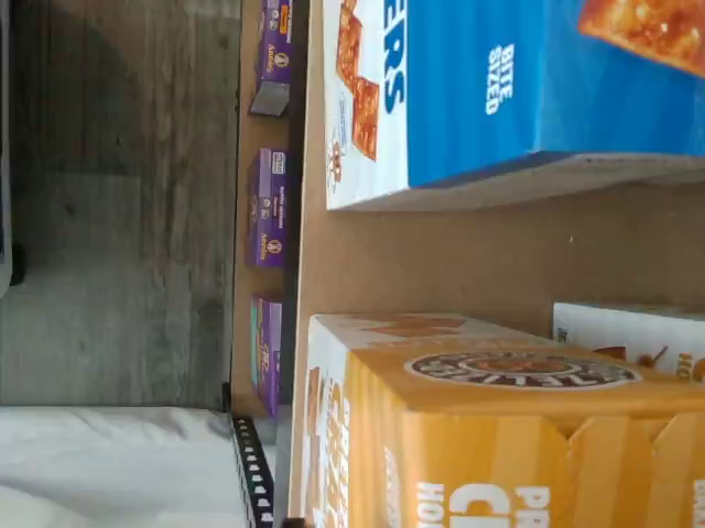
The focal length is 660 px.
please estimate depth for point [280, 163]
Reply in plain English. The camera is 30.1 inches from point [280, 163].
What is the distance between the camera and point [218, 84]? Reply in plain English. Looks like 39.7 inches.
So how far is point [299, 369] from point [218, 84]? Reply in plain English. Close to 30.8 inches.
